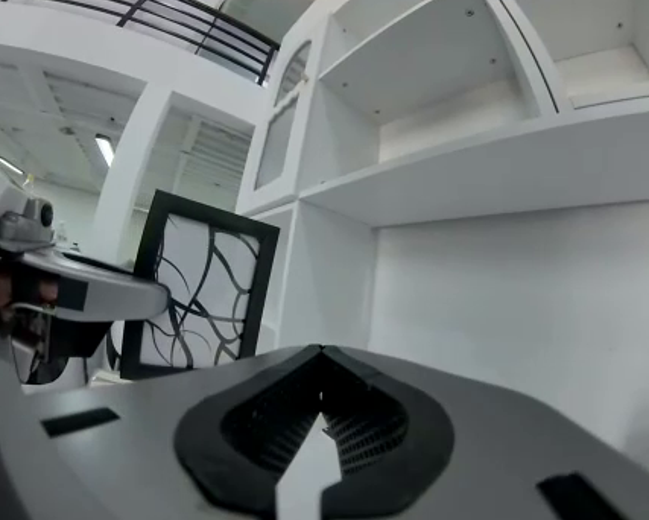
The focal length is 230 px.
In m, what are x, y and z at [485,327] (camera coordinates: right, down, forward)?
(0.293, 0.129, 0.365)

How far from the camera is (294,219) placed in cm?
42.7

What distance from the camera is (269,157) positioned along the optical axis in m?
0.571

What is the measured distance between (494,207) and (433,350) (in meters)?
0.300

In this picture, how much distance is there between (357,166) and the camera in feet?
1.758

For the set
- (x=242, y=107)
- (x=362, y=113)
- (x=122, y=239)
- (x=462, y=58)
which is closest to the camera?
(x=462, y=58)

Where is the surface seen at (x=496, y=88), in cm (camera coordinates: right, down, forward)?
(37.4, -36.2, 34.6)

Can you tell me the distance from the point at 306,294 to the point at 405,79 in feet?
1.717

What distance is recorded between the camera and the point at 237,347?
0.623 ft

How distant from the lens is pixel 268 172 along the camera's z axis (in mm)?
557

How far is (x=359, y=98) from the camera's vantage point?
1.641 feet

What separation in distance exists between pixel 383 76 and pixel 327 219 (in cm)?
35.9

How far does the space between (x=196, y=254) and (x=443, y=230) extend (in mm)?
458

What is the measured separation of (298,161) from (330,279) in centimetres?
24.9

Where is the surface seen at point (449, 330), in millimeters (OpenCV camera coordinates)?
(246, 144, 418)

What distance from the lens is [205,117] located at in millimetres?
1677

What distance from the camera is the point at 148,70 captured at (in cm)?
115.5

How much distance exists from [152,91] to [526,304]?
2.295 metres

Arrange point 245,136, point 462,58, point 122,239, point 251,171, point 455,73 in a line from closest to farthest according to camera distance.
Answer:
point 462,58
point 455,73
point 251,171
point 122,239
point 245,136

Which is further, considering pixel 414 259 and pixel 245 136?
pixel 245 136

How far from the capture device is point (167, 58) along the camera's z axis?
122.0cm

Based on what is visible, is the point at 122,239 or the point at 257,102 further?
the point at 257,102

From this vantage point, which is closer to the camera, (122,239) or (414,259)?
(414,259)
